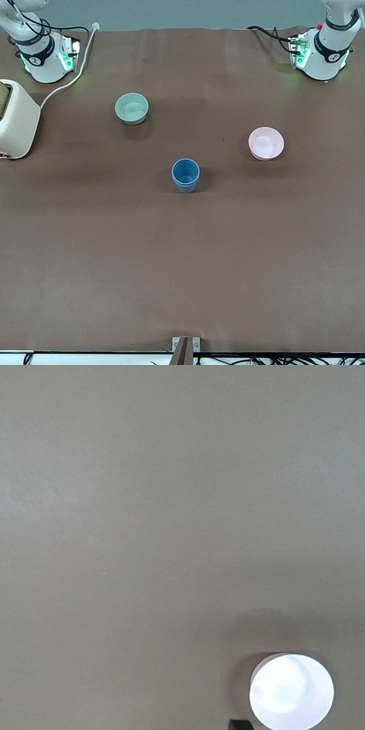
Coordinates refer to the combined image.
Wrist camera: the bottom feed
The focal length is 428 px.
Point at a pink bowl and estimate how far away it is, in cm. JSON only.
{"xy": [290, 694], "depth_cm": 63.9}
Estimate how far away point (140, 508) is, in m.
0.616
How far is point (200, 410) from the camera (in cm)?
59.1
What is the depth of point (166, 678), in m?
0.653
